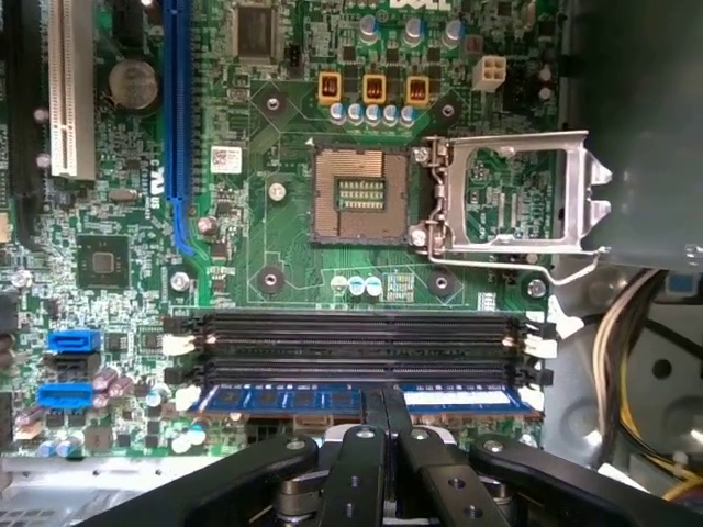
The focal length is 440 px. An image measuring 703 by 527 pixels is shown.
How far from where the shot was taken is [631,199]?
0.15 metres

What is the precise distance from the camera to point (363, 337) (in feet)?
0.61

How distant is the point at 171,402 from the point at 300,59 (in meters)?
0.15

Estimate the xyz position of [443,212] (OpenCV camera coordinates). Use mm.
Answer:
(38, -24, 183)

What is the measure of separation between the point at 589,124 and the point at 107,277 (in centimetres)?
21.5

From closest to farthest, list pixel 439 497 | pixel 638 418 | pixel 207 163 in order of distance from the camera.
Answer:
pixel 439 497 → pixel 207 163 → pixel 638 418

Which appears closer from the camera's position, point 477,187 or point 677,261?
point 677,261

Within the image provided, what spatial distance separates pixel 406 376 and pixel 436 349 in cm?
1.7

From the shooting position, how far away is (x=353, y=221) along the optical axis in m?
0.19

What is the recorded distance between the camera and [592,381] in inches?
8.23

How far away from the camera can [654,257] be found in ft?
0.47

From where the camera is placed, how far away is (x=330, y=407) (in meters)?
0.17

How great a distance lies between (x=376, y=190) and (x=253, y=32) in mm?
84

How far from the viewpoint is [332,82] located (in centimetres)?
17.8

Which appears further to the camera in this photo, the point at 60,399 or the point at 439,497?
the point at 60,399

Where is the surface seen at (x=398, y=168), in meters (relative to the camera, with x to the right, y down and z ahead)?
(0.020, -0.043, 0.186)

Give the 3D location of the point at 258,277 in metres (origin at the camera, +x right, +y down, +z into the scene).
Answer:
(-0.041, 0.004, 0.188)

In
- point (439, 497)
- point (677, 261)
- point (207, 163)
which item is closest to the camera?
point (439, 497)

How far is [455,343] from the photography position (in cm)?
18.9

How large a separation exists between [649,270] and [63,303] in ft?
0.82

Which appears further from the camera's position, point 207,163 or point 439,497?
point 207,163

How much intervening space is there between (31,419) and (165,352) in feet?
0.24

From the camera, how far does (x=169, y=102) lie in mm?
174
